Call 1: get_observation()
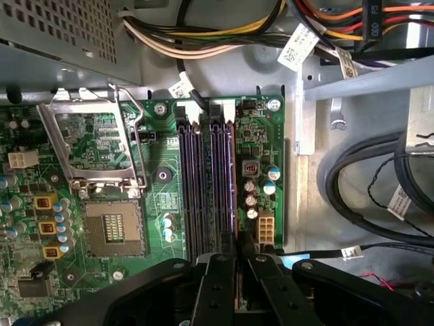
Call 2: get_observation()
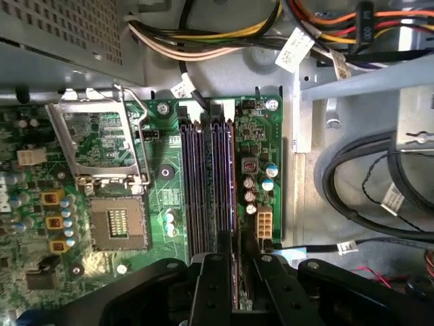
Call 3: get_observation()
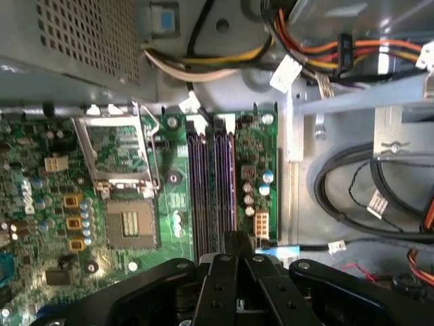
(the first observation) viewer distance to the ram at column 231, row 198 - 17.1 cm
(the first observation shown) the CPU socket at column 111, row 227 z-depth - 18.7 cm
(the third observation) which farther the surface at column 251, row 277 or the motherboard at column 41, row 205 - The motherboard at column 41, row 205
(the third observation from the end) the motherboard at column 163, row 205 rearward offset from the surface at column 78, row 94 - 3.8 cm
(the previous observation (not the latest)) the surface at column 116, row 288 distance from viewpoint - 9.0 cm
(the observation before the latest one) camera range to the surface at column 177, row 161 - 18.4 cm
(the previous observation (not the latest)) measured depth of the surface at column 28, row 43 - 7.4 cm
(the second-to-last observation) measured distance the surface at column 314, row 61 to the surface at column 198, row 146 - 9.4 cm
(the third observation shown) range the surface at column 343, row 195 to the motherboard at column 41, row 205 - 24.2 cm
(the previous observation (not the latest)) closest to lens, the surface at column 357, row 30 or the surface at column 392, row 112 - The surface at column 357, row 30
